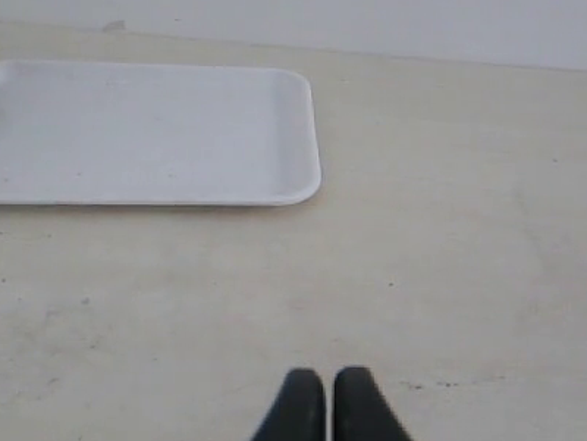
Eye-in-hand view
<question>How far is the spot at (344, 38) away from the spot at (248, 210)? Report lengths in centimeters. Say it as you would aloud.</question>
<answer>twenty-eight centimetres</answer>
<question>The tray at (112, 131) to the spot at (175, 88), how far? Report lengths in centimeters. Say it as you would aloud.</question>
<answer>eight centimetres</answer>
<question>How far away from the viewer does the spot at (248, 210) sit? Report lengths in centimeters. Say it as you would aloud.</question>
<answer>forty-six centimetres</answer>
